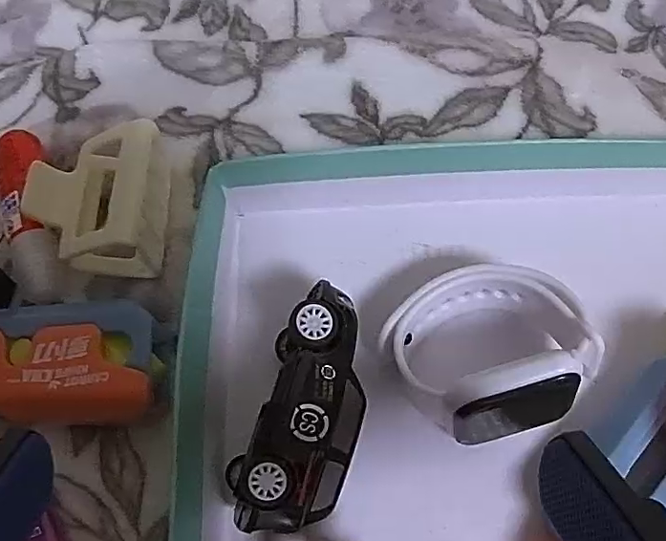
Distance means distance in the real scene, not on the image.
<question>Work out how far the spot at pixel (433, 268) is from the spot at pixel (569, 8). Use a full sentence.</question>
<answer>As the crow flies, the spot at pixel (433, 268) to the spot at pixel (569, 8) is 15.3cm.</answer>
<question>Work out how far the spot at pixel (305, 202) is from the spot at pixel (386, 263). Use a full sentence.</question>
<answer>As the crow flies, the spot at pixel (305, 202) to the spot at pixel (386, 263) is 3.5cm.</answer>
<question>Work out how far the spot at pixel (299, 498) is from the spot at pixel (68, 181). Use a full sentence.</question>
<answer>As the crow flies, the spot at pixel (299, 498) to the spot at pixel (68, 181) is 14.0cm.</answer>
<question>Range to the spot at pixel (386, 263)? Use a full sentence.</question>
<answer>Judging by eye, the spot at pixel (386, 263) is 19.7cm from the camera.</answer>
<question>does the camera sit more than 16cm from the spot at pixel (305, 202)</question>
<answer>yep</answer>
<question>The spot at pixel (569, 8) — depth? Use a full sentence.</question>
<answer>The spot at pixel (569, 8) lies at roughly 24.2cm from the camera.</answer>
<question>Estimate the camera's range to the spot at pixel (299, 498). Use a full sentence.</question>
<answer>The distance between the lens and the spot at pixel (299, 498) is 14.2cm.</answer>
